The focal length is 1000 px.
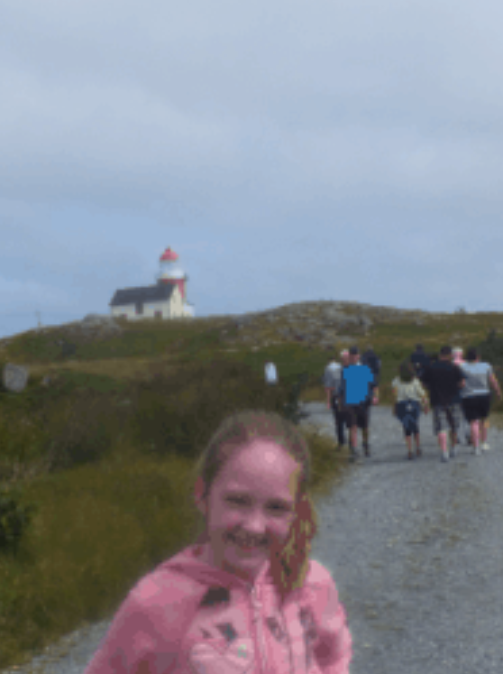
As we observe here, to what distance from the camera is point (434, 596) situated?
9.78 meters

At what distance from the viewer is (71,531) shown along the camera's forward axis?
11.2m

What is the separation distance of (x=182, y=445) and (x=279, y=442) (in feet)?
52.0

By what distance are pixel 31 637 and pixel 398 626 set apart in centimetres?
334

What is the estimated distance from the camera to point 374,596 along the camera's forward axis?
9.86m

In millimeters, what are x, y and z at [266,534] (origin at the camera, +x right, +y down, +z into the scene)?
(37, 482, 2411)

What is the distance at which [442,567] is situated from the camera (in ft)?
36.2

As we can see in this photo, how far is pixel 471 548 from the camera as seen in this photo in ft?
39.0

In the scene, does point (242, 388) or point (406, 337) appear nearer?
point (242, 388)

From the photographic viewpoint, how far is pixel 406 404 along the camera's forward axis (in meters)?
19.9

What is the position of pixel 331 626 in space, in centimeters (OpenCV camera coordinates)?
(21, 75, 253)

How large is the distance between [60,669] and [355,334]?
74.3m

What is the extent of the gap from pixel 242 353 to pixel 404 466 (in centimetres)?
4797

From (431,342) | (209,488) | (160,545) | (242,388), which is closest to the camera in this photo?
(209,488)

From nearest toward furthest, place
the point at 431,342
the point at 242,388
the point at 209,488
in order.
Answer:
the point at 209,488, the point at 242,388, the point at 431,342

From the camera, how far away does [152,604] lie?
7.86 ft

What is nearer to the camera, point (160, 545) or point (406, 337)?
point (160, 545)

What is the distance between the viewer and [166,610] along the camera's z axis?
2389 mm

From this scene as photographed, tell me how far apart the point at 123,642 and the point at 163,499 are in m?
11.0

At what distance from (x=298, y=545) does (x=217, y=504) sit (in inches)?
9.1

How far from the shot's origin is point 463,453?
66.1 feet

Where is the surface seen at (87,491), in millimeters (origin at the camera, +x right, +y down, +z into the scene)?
(-2237, 2104, 13466)

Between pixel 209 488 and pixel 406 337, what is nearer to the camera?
pixel 209 488
